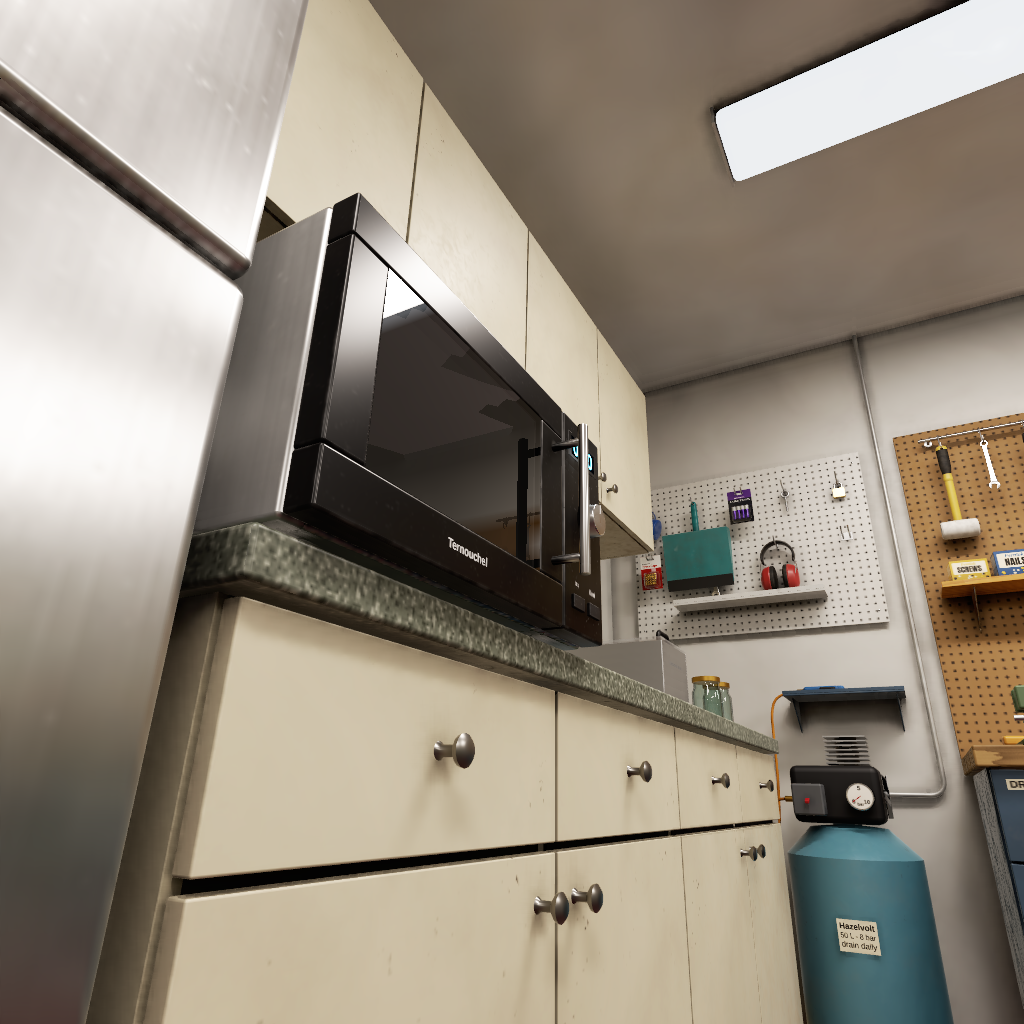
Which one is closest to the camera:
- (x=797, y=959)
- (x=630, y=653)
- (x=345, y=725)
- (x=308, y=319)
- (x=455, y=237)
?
(x=345, y=725)

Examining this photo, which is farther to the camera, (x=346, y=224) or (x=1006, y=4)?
(x=1006, y=4)

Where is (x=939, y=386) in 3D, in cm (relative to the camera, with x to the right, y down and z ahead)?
(151.0, -44.3, 240.0)

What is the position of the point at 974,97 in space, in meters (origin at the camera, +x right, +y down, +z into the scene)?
(1.166, -1.045, 1.713)

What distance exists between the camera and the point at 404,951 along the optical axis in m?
0.495

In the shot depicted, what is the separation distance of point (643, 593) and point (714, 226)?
1.329 metres

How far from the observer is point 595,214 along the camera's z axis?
2089 millimetres

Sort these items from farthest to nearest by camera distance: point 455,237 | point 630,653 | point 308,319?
point 630,653, point 455,237, point 308,319

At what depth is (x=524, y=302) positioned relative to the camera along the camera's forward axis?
164.6 cm

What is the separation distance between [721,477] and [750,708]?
874mm

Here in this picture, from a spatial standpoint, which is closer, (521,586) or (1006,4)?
(521,586)

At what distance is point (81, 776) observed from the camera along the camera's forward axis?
1.058 feet

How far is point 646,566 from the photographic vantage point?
2.623m

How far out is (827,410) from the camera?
2.570 metres

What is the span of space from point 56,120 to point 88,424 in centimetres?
17.0

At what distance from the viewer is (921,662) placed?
2.123 m

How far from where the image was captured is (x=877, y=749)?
2119 mm

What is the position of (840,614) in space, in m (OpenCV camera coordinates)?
(1.104, 0.344, 2.284)

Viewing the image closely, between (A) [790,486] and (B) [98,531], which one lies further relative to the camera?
(A) [790,486]

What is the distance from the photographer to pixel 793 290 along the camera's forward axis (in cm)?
237.8

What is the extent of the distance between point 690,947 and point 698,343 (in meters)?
2.157

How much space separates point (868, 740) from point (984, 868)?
1.367 ft

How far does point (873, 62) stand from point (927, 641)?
163.5 centimetres
